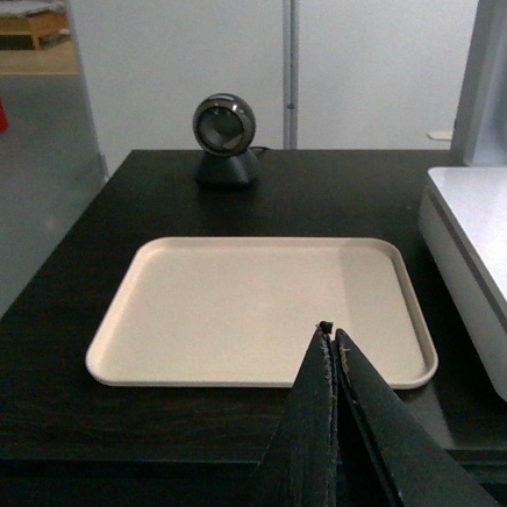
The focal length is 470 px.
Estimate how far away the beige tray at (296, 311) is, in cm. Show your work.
True size ≈ 30.2 cm
Edge pixels: (109, 310), (421, 313)
Size in pixels = √((421 - 109)² + (313 - 310)²) = 312 px
Depth = focal length × true size / size in pixels = 470 × 30.2 / 312 = 45.5 cm
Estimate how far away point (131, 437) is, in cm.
35.3
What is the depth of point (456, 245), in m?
0.443
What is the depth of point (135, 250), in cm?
56.6
